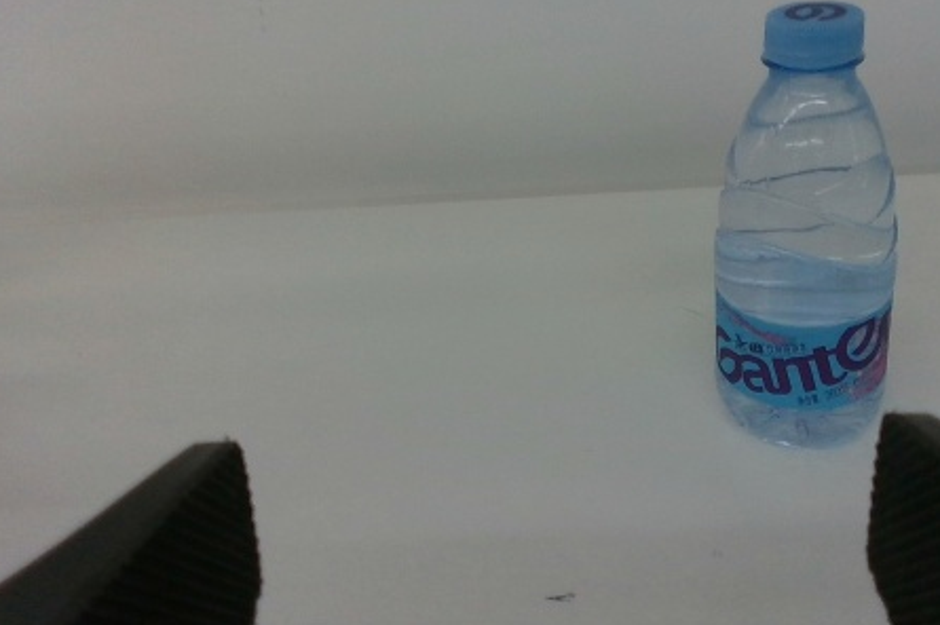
1. How far ahead of your fingertips is the blue cap near (814, 30), counting only the way the gripper faces? Round it.
Around 21 cm
2. sideways and vertical correction to aim the gripper at the blue cap near (814, 30)? Round it.
Right: 8 cm, up: 4 cm
